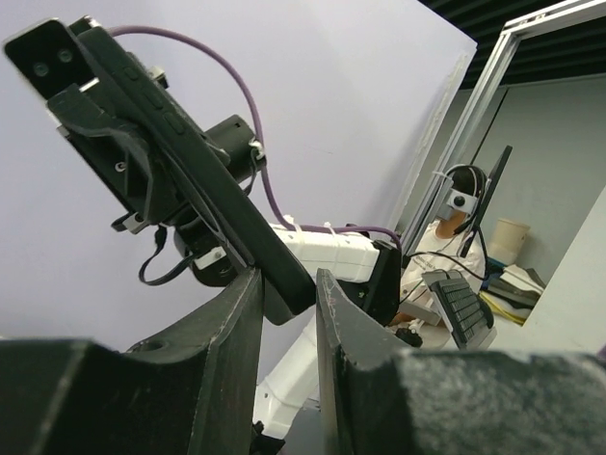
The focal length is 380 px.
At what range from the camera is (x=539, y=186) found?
113.21 inches

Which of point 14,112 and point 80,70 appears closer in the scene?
point 80,70

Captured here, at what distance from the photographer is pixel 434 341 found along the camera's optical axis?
55.20 inches

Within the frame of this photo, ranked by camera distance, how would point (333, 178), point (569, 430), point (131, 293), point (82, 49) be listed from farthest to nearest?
point (333, 178) > point (131, 293) > point (82, 49) > point (569, 430)

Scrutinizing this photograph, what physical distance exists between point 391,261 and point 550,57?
335.8 cm

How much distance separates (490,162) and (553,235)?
1062 mm

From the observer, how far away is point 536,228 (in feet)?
9.08

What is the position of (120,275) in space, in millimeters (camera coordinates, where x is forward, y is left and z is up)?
(743, 360, -94)

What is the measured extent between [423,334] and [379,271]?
3.531 ft

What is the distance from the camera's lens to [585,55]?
106.97 inches

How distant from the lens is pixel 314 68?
77.6 cm

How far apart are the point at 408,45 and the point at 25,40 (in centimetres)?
76.4

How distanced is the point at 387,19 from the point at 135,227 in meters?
0.77

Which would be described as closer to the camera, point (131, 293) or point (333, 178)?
point (131, 293)

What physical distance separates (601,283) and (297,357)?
89.09 inches

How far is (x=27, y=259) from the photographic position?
2.262ft

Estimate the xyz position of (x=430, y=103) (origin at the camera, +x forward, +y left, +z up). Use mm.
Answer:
(872, -293, 285)

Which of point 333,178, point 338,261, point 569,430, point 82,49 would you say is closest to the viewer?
point 569,430

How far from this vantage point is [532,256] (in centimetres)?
271.6

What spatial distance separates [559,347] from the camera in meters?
2.12

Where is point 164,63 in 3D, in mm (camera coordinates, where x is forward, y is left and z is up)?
(695, 255, 302)

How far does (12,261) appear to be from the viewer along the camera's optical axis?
683 millimetres

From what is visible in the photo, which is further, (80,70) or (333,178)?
(333,178)
